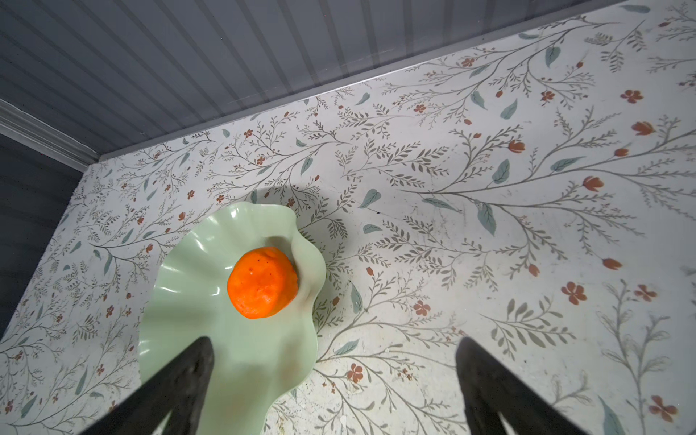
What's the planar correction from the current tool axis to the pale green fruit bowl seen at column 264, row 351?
Move the gripper 7.8 cm to the left and 17.2 cm down.
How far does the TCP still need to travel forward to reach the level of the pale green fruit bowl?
Approx. 12.2 cm.
